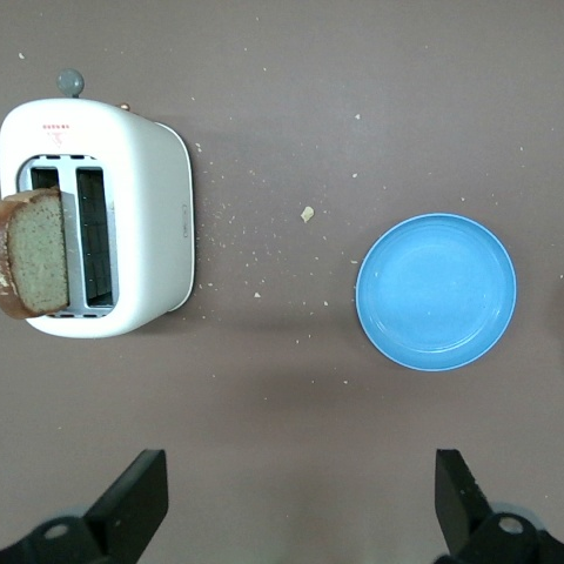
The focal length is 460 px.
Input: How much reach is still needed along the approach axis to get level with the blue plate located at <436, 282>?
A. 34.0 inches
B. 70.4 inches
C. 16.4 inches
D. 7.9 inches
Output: C.
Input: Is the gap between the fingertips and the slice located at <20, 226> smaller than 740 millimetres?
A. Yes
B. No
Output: A.
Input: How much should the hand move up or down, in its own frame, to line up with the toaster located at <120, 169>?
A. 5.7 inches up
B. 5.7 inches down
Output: A.
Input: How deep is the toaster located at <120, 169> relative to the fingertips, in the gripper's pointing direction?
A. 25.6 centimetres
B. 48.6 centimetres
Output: A.
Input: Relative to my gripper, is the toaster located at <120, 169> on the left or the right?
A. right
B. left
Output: B.
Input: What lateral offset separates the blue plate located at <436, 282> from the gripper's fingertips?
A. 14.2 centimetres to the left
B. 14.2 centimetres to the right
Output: B.
